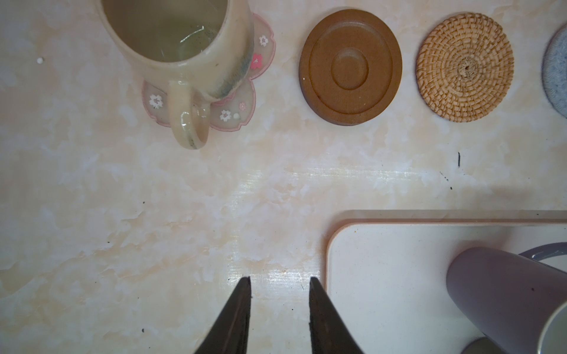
Operator: What's the camera's distance to the lavender mug seen at <497, 291>? Reply in plain English.
Robot: That's 183 millimeters.
Operator: Give me the range from the camera to the spot at <145, 173>. Reply in plain English.
Robot: Around 220 millimeters.
Operator: Please report the distance between the lens and the tray seen at <383, 276>. Reply in plain English.
Robot: Somewhere near 232 millimeters.
Operator: What is the distance between the camera and the spot at <278, 342>? Reply in plain English.
Robot: About 236 millimeters.
Operator: What's the distance between the lavender mug seen at <497, 291> and the tray seen at <383, 276>? Reply in plain English.
Robot: approx 94 millimeters
Operator: How far off is the spot at <415, 23> from whoever took this picture? Reply in plain English.
Robot: 218 millimeters.
Operator: please estimate depth for the spot at <288, 227>
Reply in plain English.
Robot: Approximately 228 millimeters.
Operator: How far away from the viewer does the spot at <313, 67> sit? Reply in plain English.
Robot: I'd estimate 209 millimeters.
